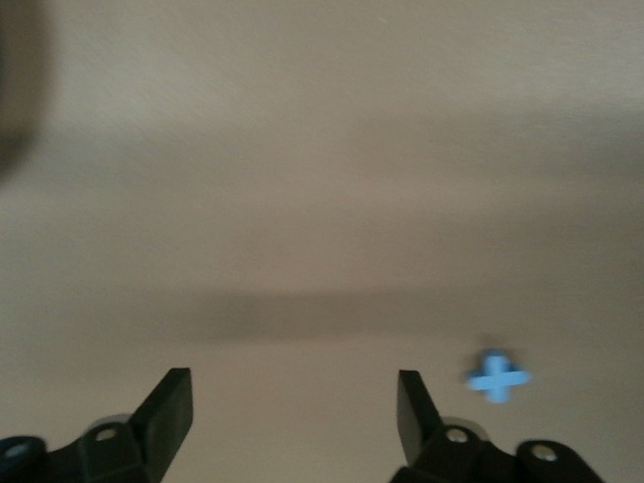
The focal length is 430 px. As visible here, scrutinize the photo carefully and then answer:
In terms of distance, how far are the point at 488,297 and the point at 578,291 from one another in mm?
46

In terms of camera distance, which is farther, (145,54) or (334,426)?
(334,426)

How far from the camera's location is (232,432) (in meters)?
0.26

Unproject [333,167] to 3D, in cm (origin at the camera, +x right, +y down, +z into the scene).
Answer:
(0.5, -3.7, 21.3)

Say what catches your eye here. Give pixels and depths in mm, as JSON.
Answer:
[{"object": "small blue cross-shaped letter", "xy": [498, 376], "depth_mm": 231}]

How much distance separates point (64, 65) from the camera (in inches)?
8.15

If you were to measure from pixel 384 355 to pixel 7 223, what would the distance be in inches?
8.78

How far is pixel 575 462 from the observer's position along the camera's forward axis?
98mm

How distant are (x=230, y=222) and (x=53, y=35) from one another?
12.3 centimetres

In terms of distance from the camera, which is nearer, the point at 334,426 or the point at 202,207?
the point at 202,207

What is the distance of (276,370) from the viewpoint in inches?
9.78

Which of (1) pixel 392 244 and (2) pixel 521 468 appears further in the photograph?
(1) pixel 392 244

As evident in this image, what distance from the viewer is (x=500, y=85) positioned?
197 millimetres

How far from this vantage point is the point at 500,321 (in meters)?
0.23

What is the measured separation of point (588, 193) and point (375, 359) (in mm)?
139

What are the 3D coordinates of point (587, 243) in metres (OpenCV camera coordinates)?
(0.135, 0.001, 0.215)

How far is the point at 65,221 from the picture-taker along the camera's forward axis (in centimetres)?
23.1

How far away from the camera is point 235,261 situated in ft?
0.76
